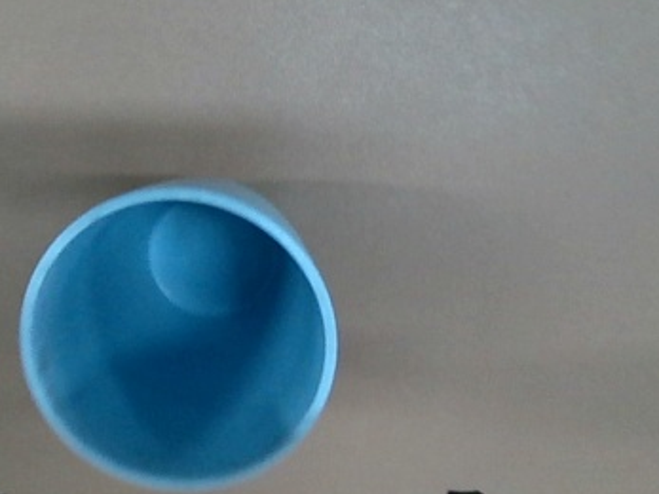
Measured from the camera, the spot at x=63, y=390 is 20.3 centimetres away.
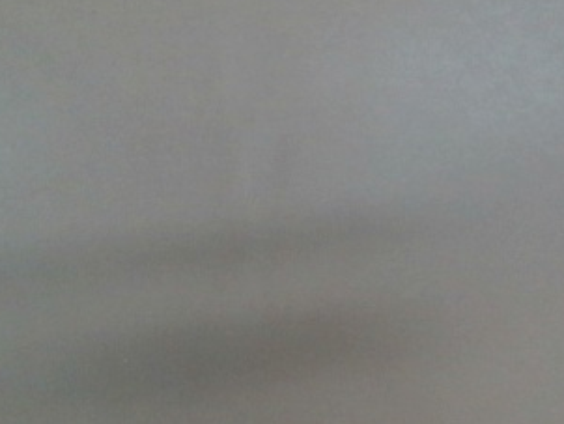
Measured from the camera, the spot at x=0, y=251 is 68.1 centimetres away.
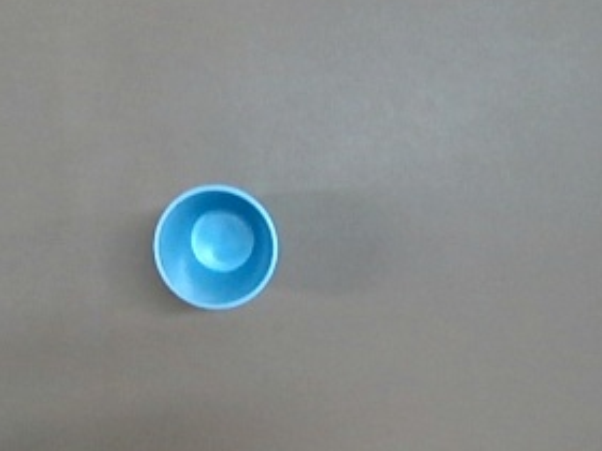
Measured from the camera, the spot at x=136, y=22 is 62.2 centimetres away.
